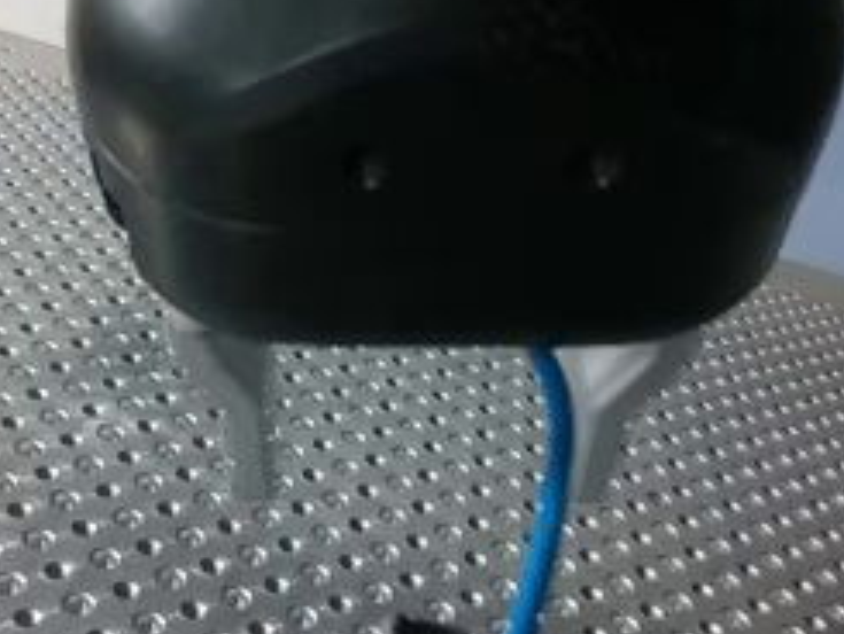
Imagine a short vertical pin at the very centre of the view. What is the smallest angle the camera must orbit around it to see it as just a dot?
64°.
